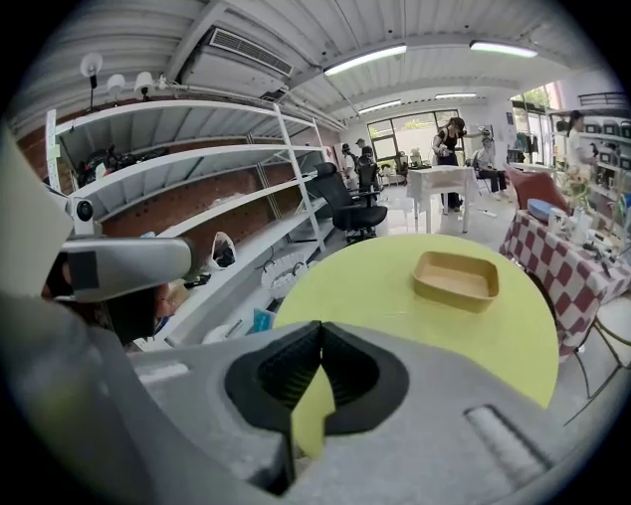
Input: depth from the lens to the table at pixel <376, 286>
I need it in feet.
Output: It's roughly 1.1 ft from the lens.
